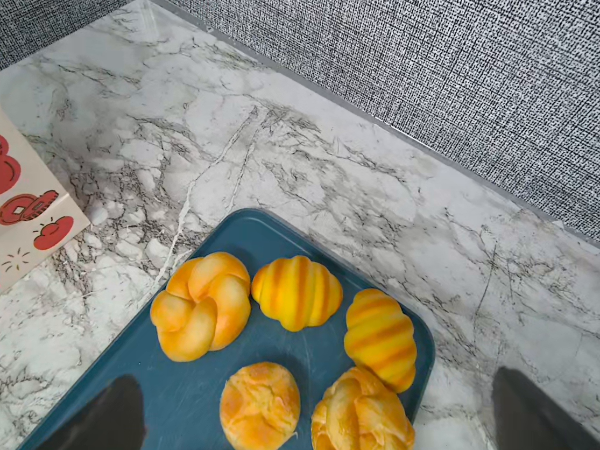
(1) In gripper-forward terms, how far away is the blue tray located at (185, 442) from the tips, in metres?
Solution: About 0.125 metres
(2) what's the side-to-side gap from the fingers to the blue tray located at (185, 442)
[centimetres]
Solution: Left by 11.5 centimetres
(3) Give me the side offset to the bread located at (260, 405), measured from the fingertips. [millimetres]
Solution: Left by 49 millimetres
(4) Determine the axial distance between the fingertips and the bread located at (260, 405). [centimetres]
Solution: About 13.2 centimetres
